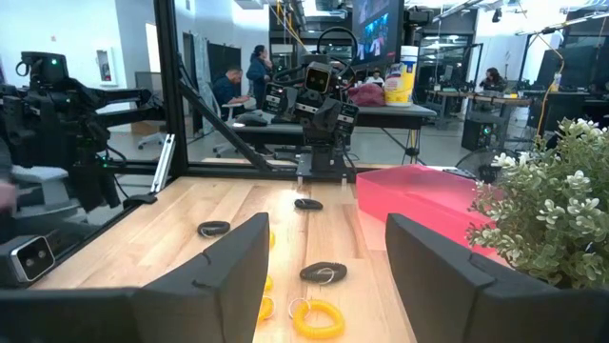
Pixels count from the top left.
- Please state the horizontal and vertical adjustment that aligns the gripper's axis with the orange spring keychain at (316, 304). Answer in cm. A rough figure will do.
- In the end effector's frame, pointing the fingers straight at the orange spring keychain at (316, 304) calls for a shift of 1 centimeter right and 21 centimeters down.
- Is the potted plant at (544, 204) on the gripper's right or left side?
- Horizontally, the potted plant at (544, 204) is offset from the gripper to the right.
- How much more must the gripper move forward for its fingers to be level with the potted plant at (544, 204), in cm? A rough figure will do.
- Moving straight along its axis, the tool tip reaches the level of the potted plant at (544, 204) after 13 centimeters.
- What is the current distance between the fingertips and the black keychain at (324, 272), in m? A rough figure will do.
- The gap between the jaw tips and the black keychain at (324, 272) is about 0.32 meters.
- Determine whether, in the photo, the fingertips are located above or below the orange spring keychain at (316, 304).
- In the photo, the fingertips are above the orange spring keychain at (316, 304).
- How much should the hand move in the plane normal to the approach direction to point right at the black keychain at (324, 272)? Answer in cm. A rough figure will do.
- The in-plane displacement from the gripper axis to the black keychain at (324, 272) amounts to 2 centimeters right and 21 centimeters down.
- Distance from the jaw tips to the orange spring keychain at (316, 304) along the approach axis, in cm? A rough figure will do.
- Projected onto the approach axis, the distance from the fingertips to the orange spring keychain at (316, 304) comes to 18 centimeters.
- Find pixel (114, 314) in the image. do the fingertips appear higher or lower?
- The fingertips are higher in the image.
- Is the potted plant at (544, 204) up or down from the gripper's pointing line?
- For pointing at the potted plant at (544, 204), the required vertical shift in the end effector's frame is down.
